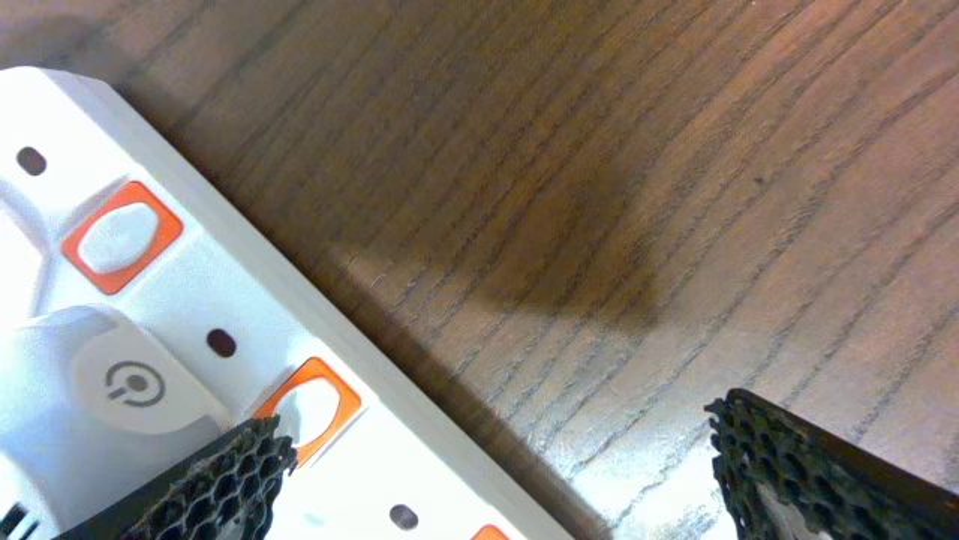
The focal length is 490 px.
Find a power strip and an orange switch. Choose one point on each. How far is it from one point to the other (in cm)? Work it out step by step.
Power strip: pixel (144, 248), depth ≈ 10.1 cm
Orange switch: pixel (315, 398), depth ≈ 10.5 cm
Gap across the image ≈ 4.8 cm
Depth gap = 10.5 - 10.1 = 0.4 cm
Total distance = sqrt(gap across the image^2 + depth gap^2) = sqrt(4.8^2 + 0.4^2) = 4.8 cm
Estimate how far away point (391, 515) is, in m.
0.11
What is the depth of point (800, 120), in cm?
10.4
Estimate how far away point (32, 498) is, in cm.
7.0
